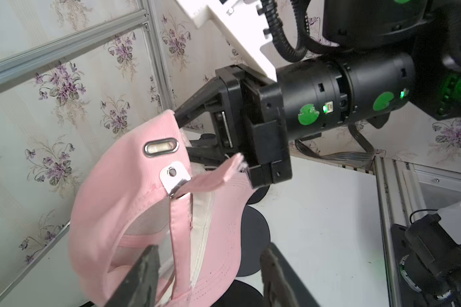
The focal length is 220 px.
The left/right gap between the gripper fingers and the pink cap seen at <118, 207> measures 59mm to the left.
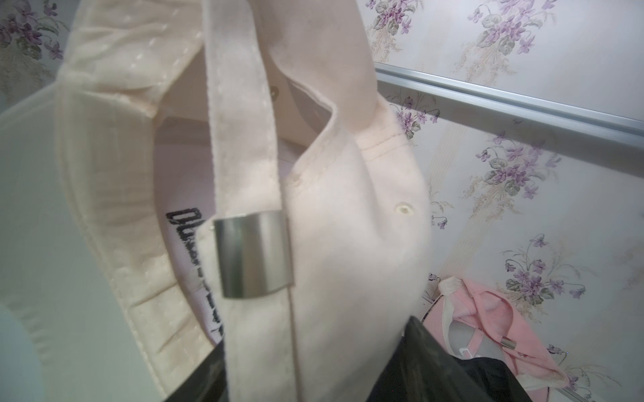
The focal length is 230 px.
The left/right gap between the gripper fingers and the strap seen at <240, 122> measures 27mm to the left.
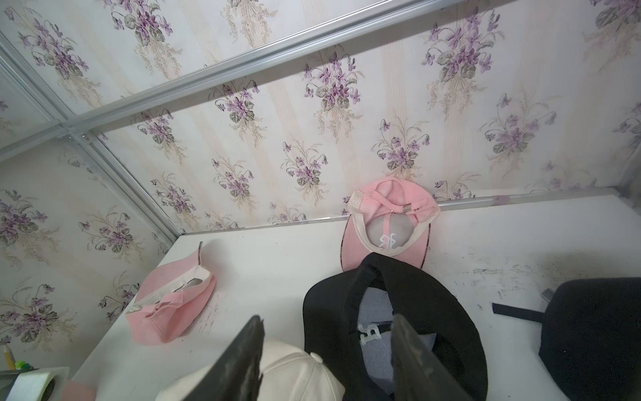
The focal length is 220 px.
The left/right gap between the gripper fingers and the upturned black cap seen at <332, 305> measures 14mm to the right.
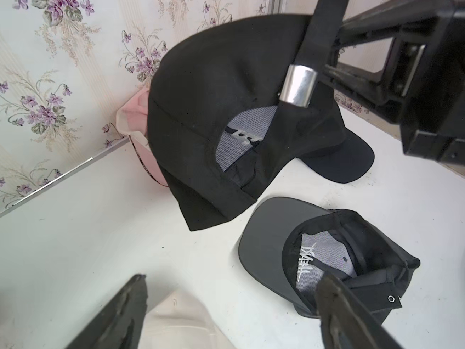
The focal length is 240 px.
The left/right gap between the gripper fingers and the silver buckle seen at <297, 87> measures 38mm to the right.
